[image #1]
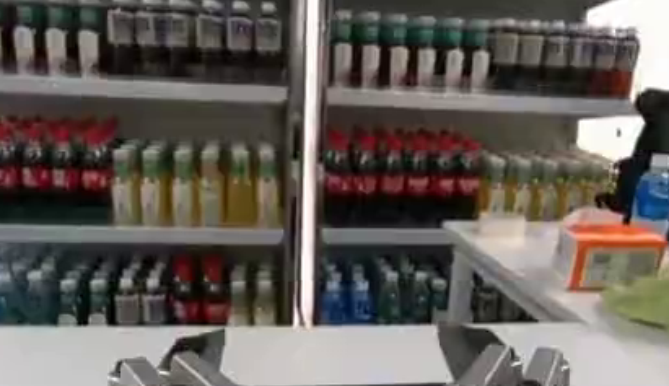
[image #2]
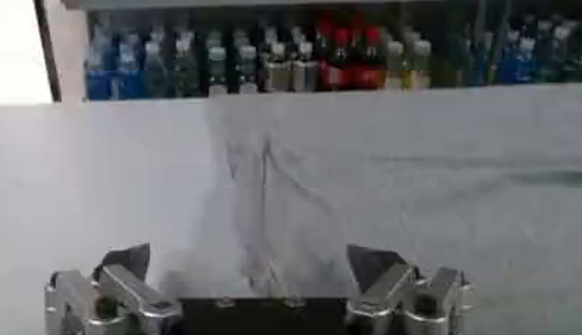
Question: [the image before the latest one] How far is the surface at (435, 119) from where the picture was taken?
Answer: Somewhere near 5.7ft.

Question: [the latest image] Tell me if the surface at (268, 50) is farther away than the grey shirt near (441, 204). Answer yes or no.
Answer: yes

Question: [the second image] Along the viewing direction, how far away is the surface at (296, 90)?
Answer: Estimated at 4.0ft.

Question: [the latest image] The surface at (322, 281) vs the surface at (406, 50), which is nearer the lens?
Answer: The nearer one is the surface at (322, 281).

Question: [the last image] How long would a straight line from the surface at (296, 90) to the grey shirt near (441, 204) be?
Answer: ~3.1ft

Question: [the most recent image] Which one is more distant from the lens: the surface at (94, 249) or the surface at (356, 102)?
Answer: It would be the surface at (356, 102).

